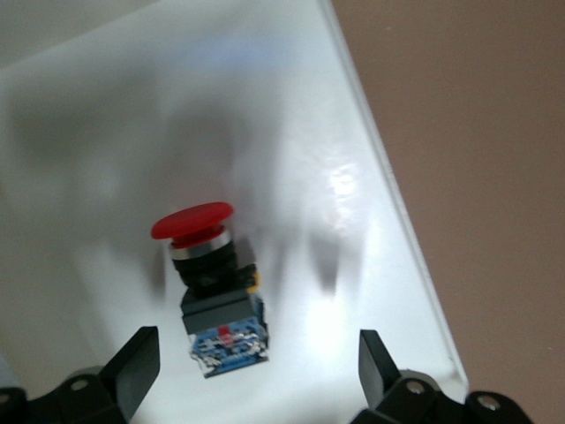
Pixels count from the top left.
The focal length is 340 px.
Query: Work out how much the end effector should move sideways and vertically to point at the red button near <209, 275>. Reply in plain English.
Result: Needs 1.0 inches to the left and 1.2 inches up to point at the red button near <209, 275>.
